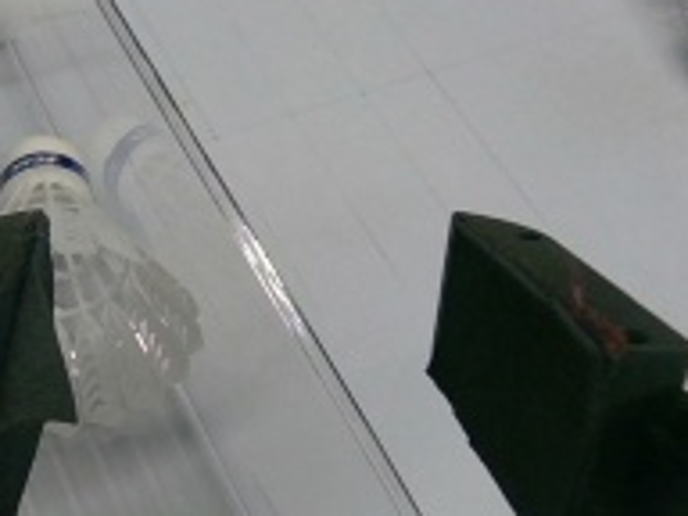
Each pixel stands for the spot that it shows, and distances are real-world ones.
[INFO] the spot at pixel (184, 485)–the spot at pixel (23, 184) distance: 89 millimetres
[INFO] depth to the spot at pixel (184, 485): 196 millimetres
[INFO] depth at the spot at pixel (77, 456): 190 millimetres
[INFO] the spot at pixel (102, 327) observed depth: 176 millimetres
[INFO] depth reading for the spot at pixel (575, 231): 287 millimetres
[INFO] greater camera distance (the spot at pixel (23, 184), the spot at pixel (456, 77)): the spot at pixel (456, 77)
